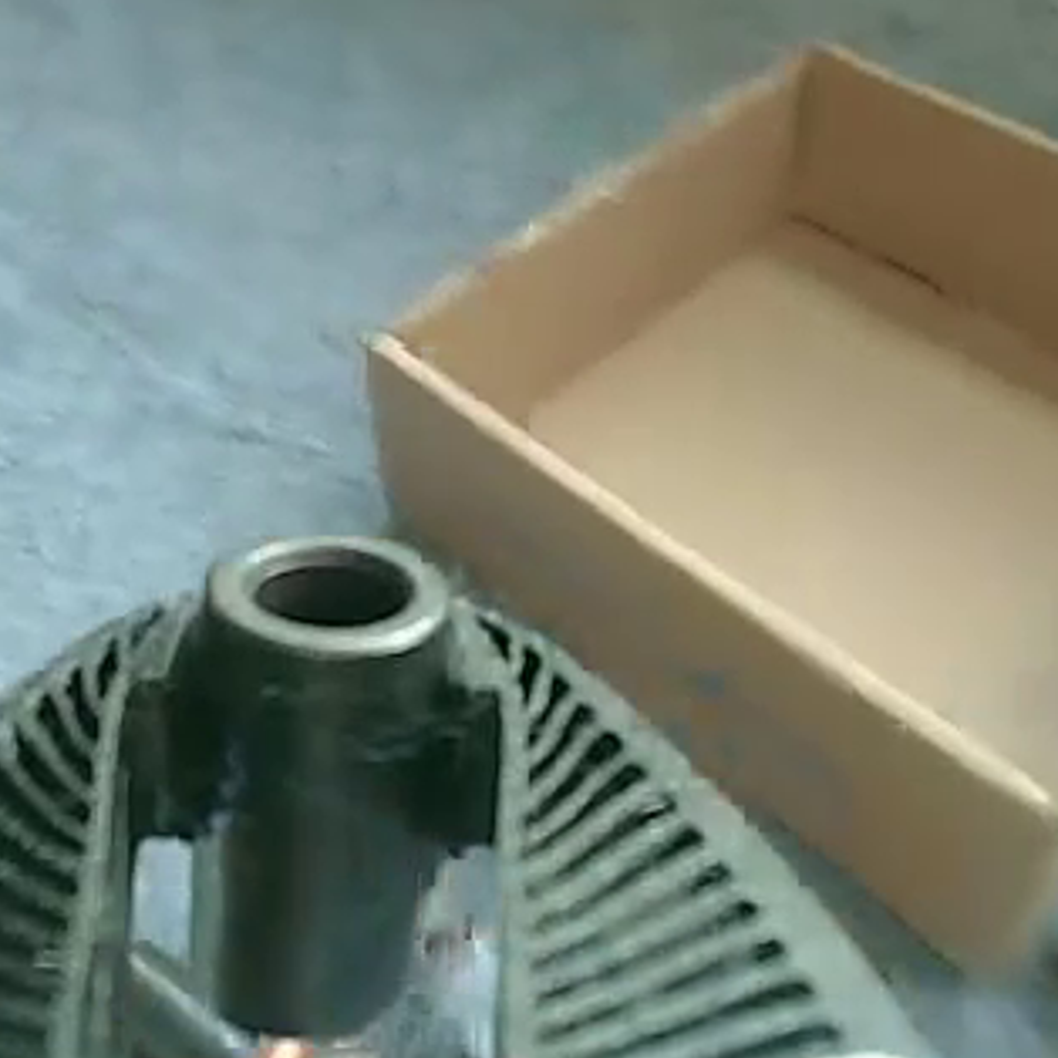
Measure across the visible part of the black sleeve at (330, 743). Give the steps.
Real size ≈ 4.0 cm
Edges: (277, 1031), (368, 541)
Size in the image = √((368 - 277)² + (1031 - 541)²) = 498 px
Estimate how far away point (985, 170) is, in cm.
35.3
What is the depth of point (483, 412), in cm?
29.0
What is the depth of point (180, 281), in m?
0.41
